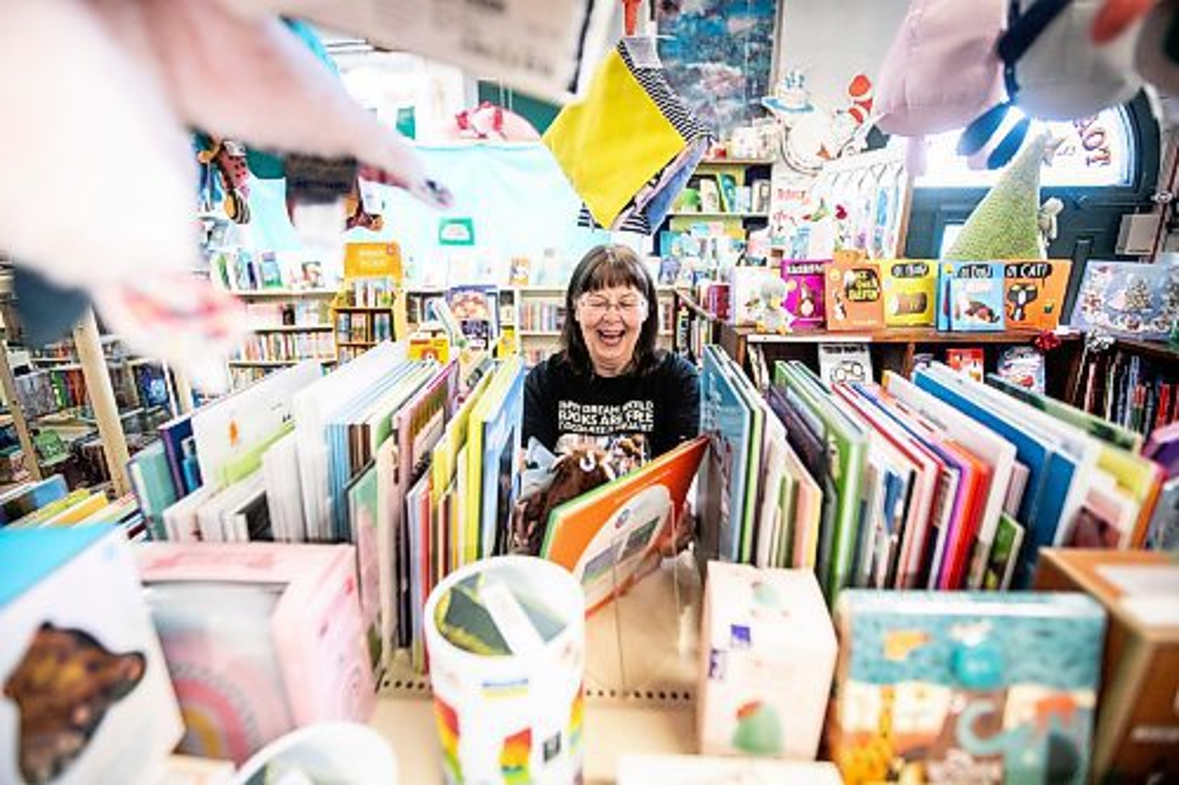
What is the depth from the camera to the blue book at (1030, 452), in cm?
63.1
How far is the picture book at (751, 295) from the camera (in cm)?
231.8
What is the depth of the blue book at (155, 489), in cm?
72.4
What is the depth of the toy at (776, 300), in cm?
223.8
